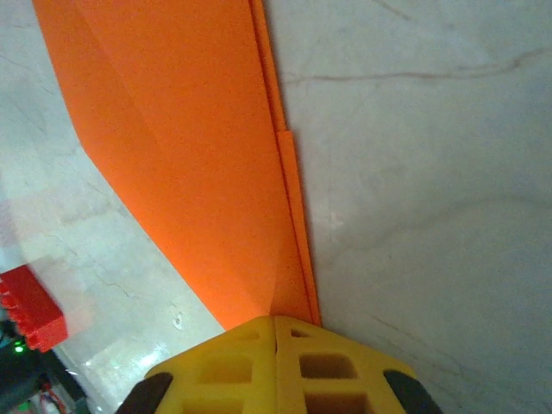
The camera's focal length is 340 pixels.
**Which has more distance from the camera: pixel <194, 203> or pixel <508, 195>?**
pixel <194, 203>

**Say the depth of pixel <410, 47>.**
about 5.0 cm

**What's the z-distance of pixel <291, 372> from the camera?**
about 6.3 cm

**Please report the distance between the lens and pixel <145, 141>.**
about 10.0 cm

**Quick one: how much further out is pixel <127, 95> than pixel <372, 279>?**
about 2.9 cm

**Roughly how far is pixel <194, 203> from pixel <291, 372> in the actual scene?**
about 5.3 cm

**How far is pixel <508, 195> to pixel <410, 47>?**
about 2.6 cm

